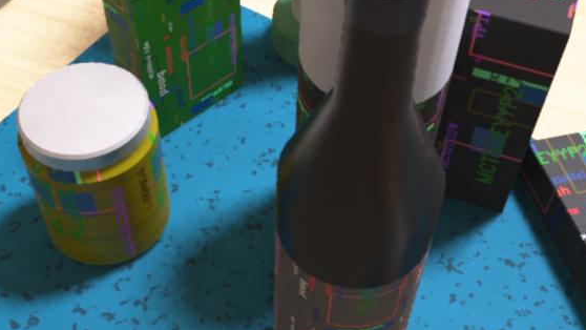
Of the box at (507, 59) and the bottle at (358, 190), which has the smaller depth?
It's the bottle.
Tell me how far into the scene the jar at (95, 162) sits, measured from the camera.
46.5 centimetres, roughly.
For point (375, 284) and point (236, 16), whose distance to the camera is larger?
Farther: point (236, 16)
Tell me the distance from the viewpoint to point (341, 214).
It's 33.8 centimetres away.
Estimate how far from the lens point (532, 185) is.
Somewhere near 58.2 centimetres.
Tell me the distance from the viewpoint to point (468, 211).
58.3 centimetres, roughly.
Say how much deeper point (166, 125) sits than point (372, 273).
My estimate is 24.9 centimetres.
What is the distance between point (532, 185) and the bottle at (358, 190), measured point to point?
That's roughly 29.0 centimetres.
